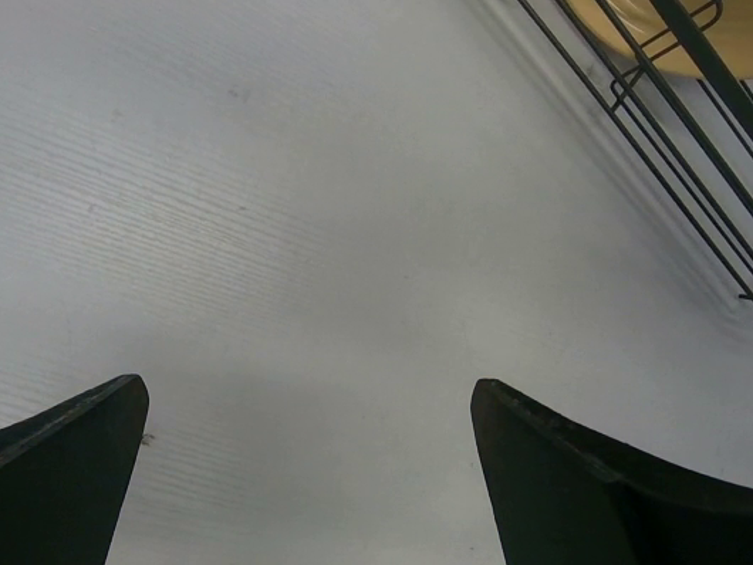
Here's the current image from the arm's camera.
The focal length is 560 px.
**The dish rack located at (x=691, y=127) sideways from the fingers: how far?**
Right 8.8 in

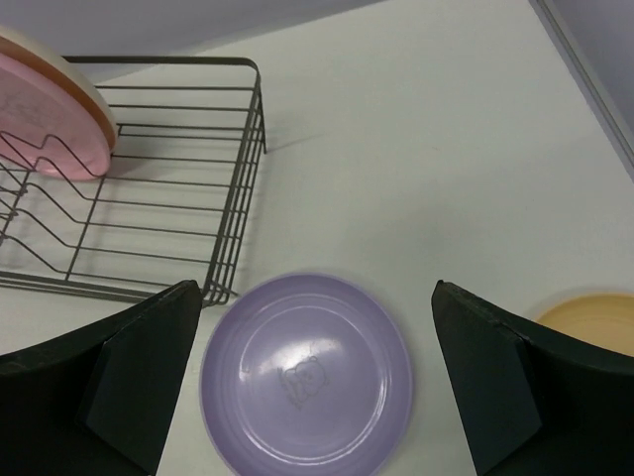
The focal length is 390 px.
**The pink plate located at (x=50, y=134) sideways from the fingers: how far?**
Left 11.2 in

